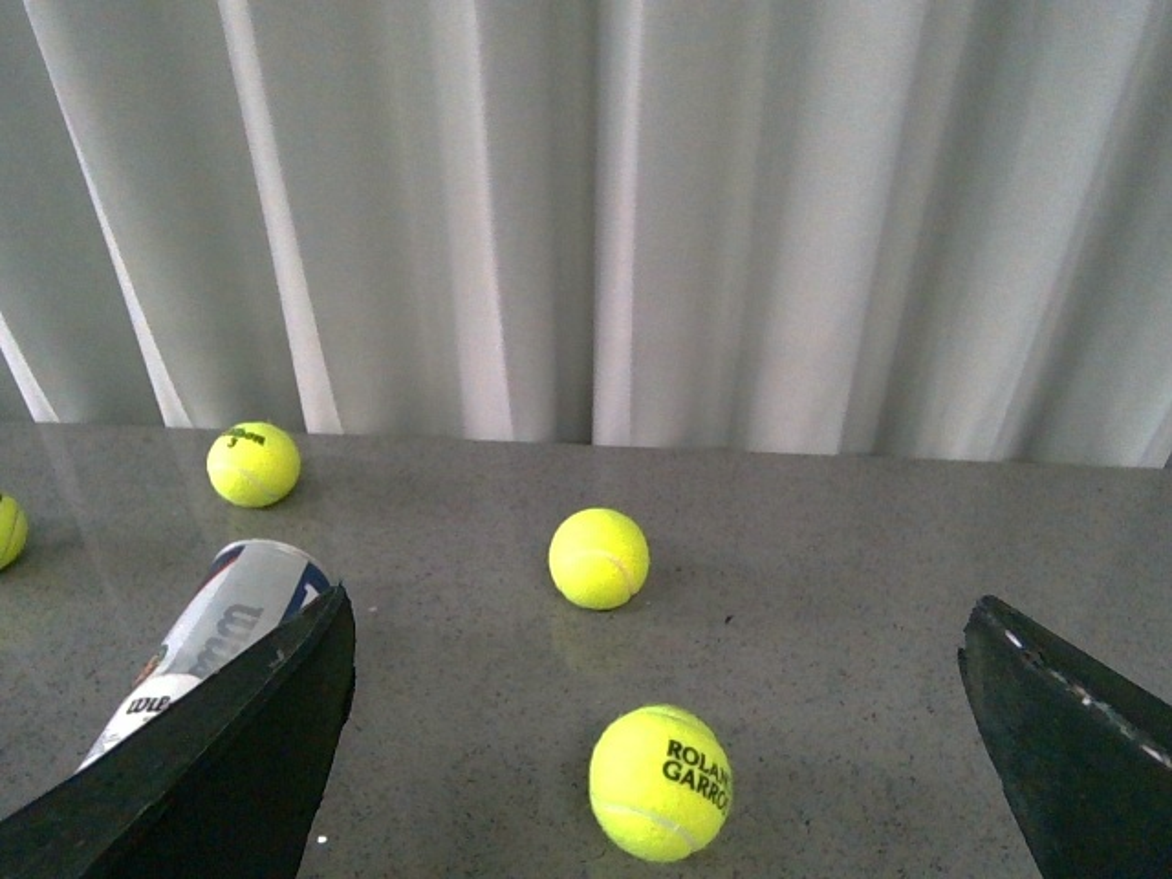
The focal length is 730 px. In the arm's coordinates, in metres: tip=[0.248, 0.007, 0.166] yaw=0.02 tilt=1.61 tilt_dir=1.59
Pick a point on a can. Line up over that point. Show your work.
Can: pixel (211, 632)
Going straight down, the gripper lands: below the picture
Gap right in the picture: about -0.203 m
Gap up in the picture: about 0.201 m
Picture right, in the arm's axes = (cos(yaw), sin(yaw)) = (cos(0.02), sin(0.02)) = (1.000, 0.020)
Picture up, in the arm's axes = (-sin(yaw), cos(yaw)) = (-0.020, 1.000)
Move = gap right * picture right + gap up * picture up = -0.203 * (1.000, 0.020) + 0.201 * (-0.020, 1.000) = (-0.207, 0.197) m
New position = tip + move = (0.248, 0.007) + (-0.207, 0.197) = (0.041, 0.204) m
Length of the move = sqrt((-0.207)^2 + 0.197^2) = 0.286 m
Lined up to begin with (within 0.02 m)? 0.286 >= 0.02, so no
